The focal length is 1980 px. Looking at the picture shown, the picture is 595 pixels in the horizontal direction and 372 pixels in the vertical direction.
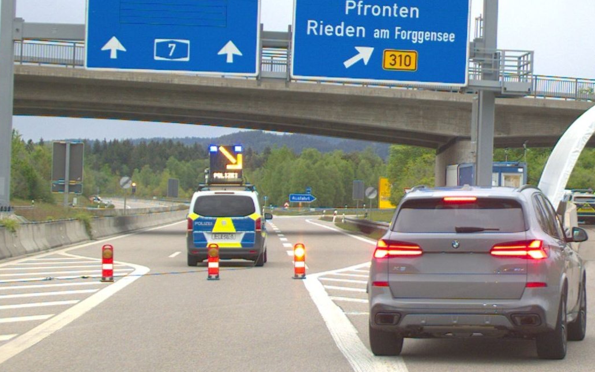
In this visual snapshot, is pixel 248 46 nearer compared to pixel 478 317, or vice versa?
pixel 478 317

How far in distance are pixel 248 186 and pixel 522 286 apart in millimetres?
31726

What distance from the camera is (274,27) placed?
197 ft

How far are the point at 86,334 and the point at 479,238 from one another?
632 centimetres

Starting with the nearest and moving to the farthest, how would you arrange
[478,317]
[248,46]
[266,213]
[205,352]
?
[478,317] → [205,352] → [266,213] → [248,46]

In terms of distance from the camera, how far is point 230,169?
48843mm

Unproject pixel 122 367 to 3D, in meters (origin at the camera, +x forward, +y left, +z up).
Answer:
(18.86, 1.67, -1.71)

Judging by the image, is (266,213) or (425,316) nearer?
(425,316)

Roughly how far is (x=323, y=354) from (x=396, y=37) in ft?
132

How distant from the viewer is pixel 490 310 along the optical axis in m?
18.7

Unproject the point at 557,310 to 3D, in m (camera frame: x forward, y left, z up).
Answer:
(18.66, -2.46, -1.18)

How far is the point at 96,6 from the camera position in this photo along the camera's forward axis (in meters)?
60.0

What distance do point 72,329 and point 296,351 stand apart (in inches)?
178

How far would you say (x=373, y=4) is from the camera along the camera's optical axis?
60129 millimetres

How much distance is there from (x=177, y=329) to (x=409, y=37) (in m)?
36.4

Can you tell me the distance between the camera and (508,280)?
18728 mm

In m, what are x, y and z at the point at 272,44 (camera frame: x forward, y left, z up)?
(60.09, 0.76, 4.27)

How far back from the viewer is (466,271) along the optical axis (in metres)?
18.8

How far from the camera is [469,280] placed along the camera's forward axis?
1876 centimetres

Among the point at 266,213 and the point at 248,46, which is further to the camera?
the point at 248,46

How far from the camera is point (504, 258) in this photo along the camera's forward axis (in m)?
18.8

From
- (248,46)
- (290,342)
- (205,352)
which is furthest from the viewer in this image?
(248,46)

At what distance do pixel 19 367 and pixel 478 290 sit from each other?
439 cm
